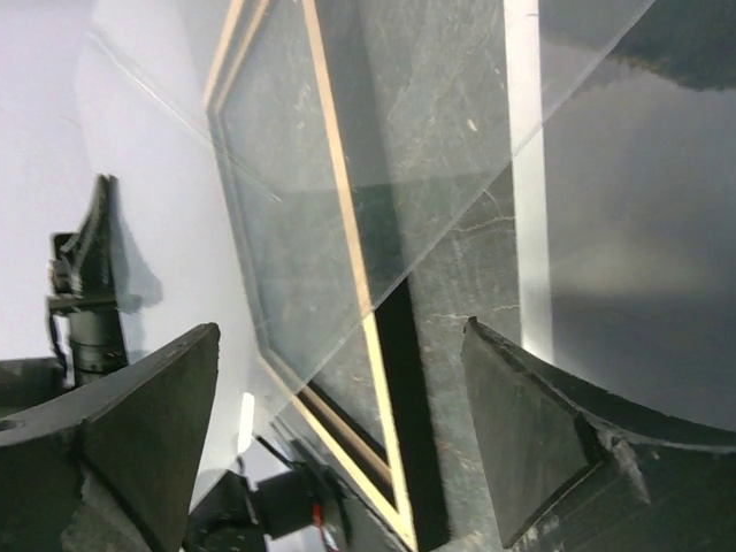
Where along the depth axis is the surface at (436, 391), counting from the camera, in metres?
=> Estimated at 0.234 m.
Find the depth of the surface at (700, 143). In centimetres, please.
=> 9.8 cm or so.
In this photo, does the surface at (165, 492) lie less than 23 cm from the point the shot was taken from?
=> Yep
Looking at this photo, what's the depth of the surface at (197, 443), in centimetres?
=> The depth is 12.3 cm.
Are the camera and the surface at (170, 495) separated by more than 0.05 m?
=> Yep
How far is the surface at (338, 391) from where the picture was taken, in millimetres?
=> Roughly 392 mm.
